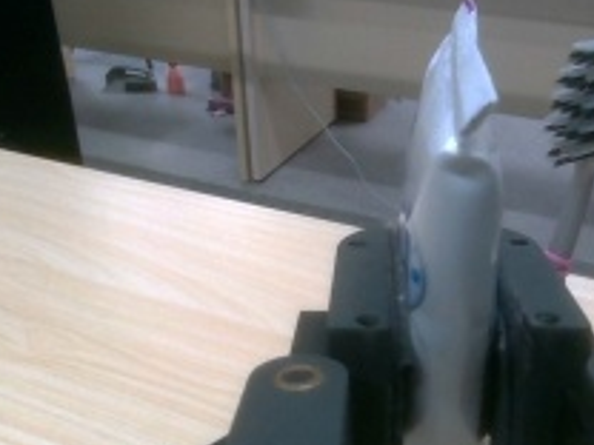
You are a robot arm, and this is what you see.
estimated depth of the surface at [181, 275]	38 centimetres.
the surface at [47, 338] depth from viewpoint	34 centimetres.
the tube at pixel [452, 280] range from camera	8 centimetres.
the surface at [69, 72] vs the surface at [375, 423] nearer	The surface at [375, 423].
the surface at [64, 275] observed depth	38 centimetres.
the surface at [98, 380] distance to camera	31 centimetres.
